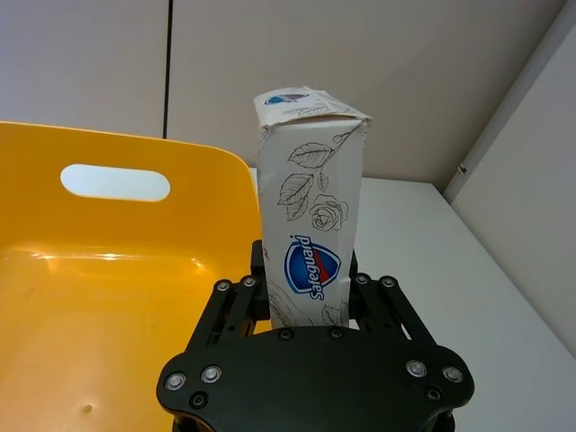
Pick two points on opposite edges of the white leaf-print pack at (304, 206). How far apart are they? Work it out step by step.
Physical span ≈ 3.2 cm
Opposite edges: (260, 207), (359, 206)
Apparent span = √((359 − 260)² + (207 − 206)²) = 99 px
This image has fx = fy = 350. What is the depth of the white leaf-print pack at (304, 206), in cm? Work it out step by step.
Depth = focal length × physical span / apparent span = 350 × 3.2 / 99 = 11.3 cm
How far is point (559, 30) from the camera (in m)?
0.43
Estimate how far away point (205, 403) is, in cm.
9.6
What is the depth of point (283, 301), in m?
0.14
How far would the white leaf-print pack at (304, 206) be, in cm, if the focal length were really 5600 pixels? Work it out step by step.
Depth = focal length × physical span / apparent span = 5600 × 3.2 / 99 = 181.0 cm
